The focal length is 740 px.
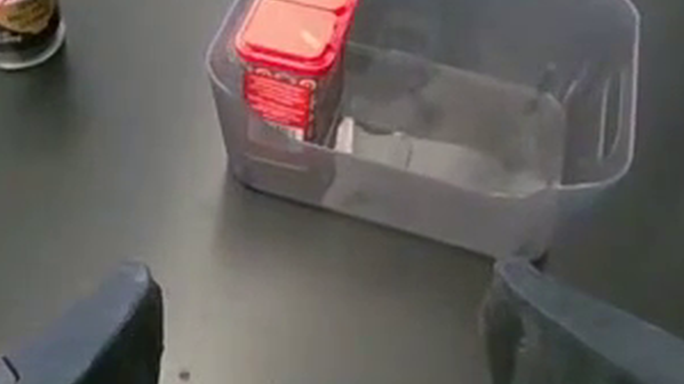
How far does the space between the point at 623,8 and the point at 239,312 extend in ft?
0.813

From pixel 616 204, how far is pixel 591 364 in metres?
0.370

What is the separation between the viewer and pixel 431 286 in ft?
1.268

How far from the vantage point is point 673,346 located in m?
0.080

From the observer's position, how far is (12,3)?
0.398m

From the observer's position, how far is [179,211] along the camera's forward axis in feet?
1.299

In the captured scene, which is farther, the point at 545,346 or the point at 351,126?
the point at 351,126

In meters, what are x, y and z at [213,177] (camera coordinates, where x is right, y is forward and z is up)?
(-0.073, 0.411, 0.008)

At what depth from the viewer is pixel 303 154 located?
36.7cm

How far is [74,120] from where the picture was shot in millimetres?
423

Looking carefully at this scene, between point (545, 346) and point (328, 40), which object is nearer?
point (545, 346)

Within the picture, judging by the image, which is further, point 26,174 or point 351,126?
point 351,126

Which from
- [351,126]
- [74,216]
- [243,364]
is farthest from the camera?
[351,126]

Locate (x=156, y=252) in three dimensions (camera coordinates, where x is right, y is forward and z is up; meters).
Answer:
(-0.097, 0.380, -0.032)

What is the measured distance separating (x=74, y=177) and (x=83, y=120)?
0.041 metres

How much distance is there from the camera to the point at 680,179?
17.48 inches

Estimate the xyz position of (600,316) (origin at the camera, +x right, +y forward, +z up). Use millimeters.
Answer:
(29, 88, -14)

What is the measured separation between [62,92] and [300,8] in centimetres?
16.8

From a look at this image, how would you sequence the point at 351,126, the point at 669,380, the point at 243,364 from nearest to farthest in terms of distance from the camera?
the point at 669,380 → the point at 243,364 → the point at 351,126

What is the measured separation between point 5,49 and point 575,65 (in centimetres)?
33.2

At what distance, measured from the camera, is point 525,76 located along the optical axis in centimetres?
45.5

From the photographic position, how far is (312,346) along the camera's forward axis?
361mm

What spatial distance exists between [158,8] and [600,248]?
1.010 ft
